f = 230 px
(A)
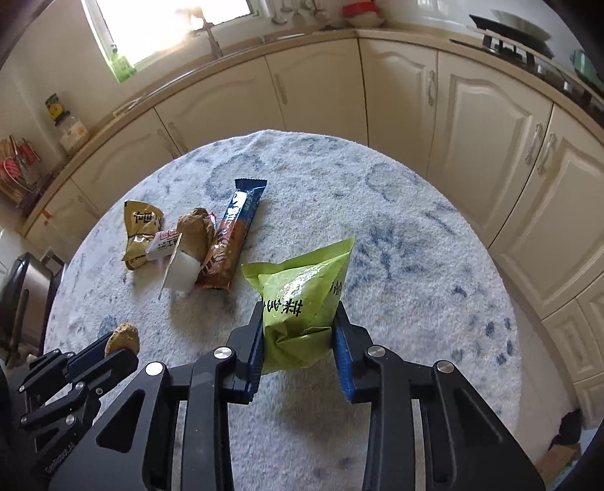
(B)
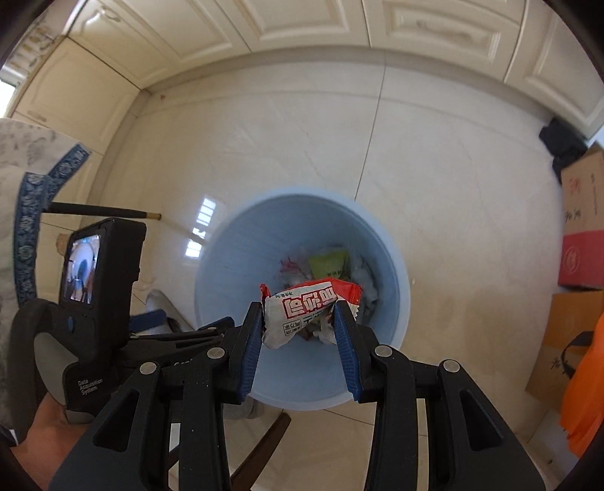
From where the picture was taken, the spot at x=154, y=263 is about 25.8in away.
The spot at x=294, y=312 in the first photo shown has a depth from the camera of 3.6in.
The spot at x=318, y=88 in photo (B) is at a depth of 22.5in.
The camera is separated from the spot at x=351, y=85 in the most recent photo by 21.3in.
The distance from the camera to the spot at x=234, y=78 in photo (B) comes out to 27.2in.
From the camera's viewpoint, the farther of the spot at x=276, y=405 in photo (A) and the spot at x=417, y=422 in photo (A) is the spot at x=276, y=405 in photo (A).
